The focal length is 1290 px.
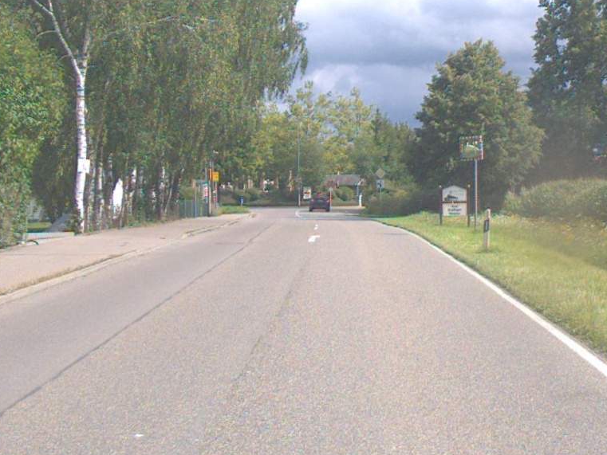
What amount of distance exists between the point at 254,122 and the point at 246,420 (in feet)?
162

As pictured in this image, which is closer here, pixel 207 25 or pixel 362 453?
pixel 362 453

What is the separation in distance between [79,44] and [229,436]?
32453mm

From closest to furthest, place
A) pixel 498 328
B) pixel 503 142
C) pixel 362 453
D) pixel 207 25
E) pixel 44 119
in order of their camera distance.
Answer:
1. pixel 362 453
2. pixel 498 328
3. pixel 44 119
4. pixel 207 25
5. pixel 503 142

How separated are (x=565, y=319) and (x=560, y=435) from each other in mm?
6820

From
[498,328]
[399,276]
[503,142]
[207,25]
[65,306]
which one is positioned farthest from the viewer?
[503,142]

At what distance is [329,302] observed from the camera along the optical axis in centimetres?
1672

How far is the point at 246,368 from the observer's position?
35.2 ft

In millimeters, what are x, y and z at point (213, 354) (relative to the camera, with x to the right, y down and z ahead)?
(-803, 1089, 11757)

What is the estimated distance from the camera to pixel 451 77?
77.2 meters

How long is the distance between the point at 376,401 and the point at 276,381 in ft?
4.38

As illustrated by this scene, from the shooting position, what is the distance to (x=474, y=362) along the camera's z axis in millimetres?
10937

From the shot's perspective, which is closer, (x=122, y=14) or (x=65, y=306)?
(x=65, y=306)

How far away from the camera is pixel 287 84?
58931mm

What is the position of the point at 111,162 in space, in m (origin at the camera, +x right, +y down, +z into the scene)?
(-6.42, -2.09, 44.00)

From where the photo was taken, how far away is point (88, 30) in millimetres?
38013

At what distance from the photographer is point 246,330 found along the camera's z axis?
1358 cm

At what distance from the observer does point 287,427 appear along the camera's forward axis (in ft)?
26.9

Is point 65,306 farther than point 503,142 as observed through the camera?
No

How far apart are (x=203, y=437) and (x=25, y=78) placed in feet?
64.3

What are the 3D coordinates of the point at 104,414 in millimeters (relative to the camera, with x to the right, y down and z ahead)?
(-1302, 1176, 8706)

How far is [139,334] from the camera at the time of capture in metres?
13.3

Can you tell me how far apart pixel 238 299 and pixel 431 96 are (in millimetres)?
61402
